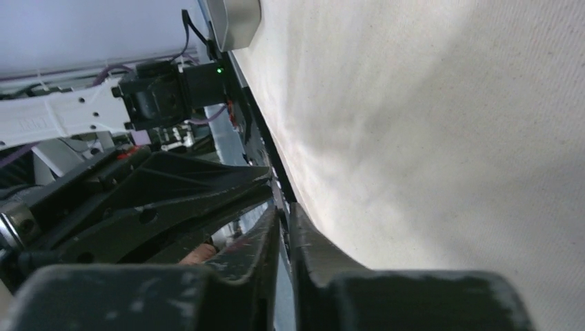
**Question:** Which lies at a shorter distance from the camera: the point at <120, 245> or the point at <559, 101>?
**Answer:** The point at <559, 101>.

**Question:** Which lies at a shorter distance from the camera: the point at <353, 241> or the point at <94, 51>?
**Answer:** The point at <353, 241>.

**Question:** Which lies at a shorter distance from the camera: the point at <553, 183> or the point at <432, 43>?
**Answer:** The point at <553, 183>.

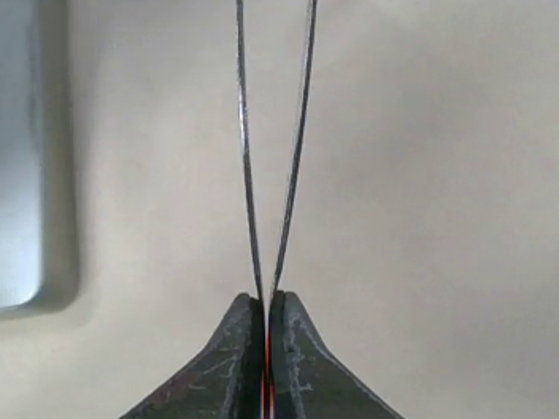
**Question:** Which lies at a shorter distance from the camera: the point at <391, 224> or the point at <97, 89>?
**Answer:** The point at <391, 224>.

